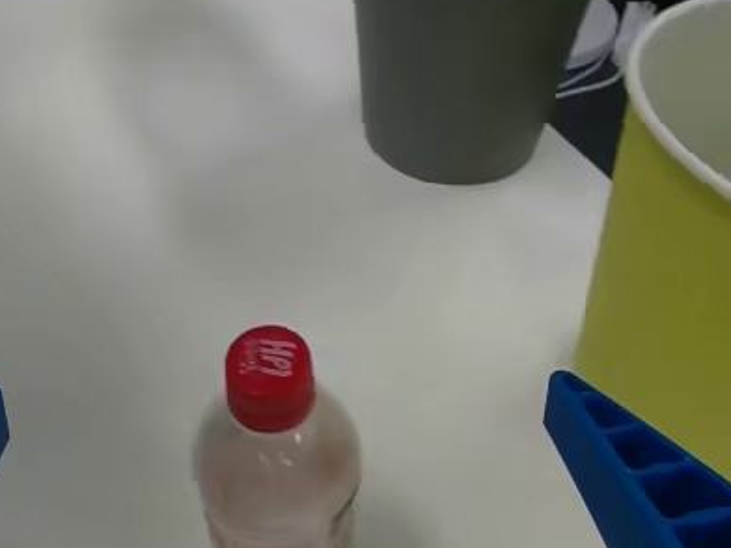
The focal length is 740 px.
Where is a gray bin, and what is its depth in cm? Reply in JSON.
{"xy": [474, 32], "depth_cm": 50.7}
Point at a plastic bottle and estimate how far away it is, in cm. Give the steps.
Pixel: (278, 489)
Edge pixels: (200, 491), (357, 491)
Span in the image = 357 - 200 = 157 px
Actual span ≈ 6.1 cm
Depth = focal length * actual span / span in the image = 740 * 6.1 / 157 = 28.8 cm
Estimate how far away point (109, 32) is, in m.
0.839
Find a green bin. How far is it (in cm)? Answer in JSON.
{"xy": [672, 260], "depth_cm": 31.8}
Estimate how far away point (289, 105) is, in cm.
72.3
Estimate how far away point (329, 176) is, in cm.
64.1
